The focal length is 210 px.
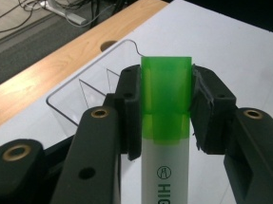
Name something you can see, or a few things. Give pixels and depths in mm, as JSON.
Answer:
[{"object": "translucent green cap", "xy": [165, 126], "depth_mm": 104}]

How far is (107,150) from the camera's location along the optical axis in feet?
0.201

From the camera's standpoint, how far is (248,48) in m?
0.419

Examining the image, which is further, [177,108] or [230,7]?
[230,7]

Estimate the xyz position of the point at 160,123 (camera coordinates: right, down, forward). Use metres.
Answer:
(0.012, 0.011, 0.104)

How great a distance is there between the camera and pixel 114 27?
505 millimetres

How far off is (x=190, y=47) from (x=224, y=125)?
365 millimetres

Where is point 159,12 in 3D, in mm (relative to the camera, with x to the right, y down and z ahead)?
(58, -223, 511)

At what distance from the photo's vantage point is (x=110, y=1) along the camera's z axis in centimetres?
190.5

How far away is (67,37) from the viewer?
158.3 cm

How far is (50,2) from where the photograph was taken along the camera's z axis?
1.758 meters

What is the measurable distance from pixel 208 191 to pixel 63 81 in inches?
11.27

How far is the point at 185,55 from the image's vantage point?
1.328 feet

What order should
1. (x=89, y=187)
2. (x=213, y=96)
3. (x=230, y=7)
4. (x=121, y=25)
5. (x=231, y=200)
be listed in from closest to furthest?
1. (x=89, y=187)
2. (x=213, y=96)
3. (x=231, y=200)
4. (x=121, y=25)
5. (x=230, y=7)

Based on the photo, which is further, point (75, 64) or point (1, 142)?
point (75, 64)

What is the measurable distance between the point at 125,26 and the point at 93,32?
77 mm

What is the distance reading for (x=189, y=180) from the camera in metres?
0.252

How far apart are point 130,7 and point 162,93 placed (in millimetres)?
535
